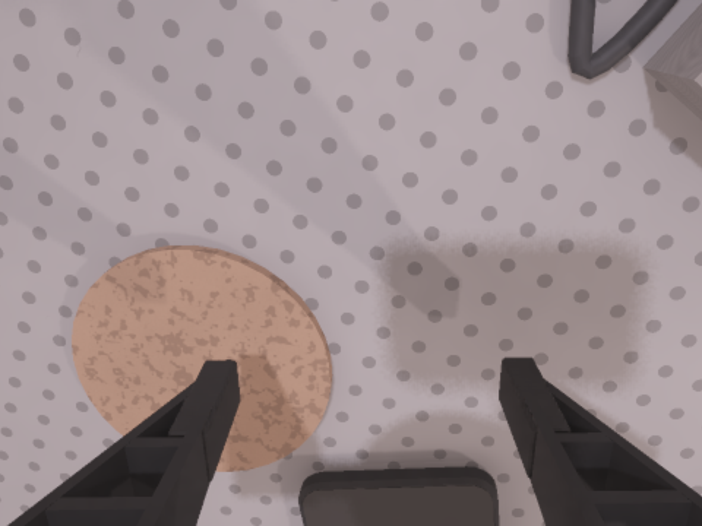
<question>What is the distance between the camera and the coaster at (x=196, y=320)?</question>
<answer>18 centimetres</answer>
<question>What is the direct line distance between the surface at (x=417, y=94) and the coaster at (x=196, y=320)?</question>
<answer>10 centimetres</answer>
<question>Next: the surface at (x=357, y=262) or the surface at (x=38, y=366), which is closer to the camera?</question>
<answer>the surface at (x=357, y=262)</answer>
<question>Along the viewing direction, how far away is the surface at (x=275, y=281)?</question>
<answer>17 centimetres</answer>
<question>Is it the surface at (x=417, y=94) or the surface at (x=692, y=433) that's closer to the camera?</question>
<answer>the surface at (x=417, y=94)</answer>
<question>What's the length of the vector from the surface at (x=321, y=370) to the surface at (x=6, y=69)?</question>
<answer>12 centimetres</answer>
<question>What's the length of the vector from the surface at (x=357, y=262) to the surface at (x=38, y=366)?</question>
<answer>12 centimetres</answer>
